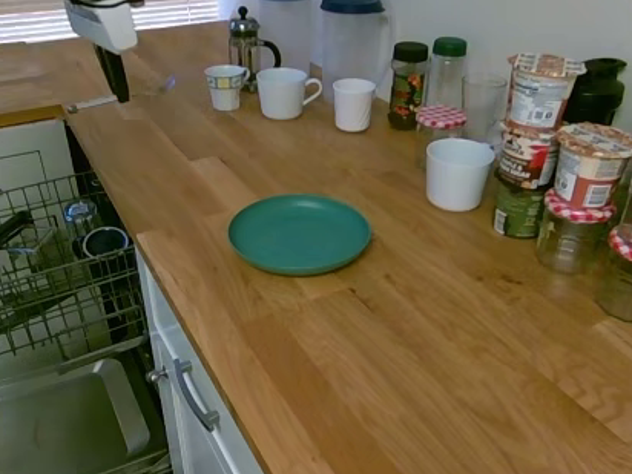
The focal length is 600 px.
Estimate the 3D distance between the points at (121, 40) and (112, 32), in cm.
1.6
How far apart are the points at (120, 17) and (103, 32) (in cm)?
3.3
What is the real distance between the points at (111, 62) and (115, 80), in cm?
3.2
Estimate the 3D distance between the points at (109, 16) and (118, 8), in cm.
1.8
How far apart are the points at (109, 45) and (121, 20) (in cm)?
3.9
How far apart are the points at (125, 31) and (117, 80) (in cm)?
12.5
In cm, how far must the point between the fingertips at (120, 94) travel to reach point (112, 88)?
2.2
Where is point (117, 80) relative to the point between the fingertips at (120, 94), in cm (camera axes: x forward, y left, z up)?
-2.8, -0.3, 1.5
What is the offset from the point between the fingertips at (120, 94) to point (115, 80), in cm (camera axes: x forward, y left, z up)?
-3.0, -0.1, 1.5
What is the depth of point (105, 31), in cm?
84.6
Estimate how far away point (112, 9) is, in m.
0.843
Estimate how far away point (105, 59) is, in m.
0.938
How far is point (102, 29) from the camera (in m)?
0.845
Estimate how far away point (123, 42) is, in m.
0.865
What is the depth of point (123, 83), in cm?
97.9
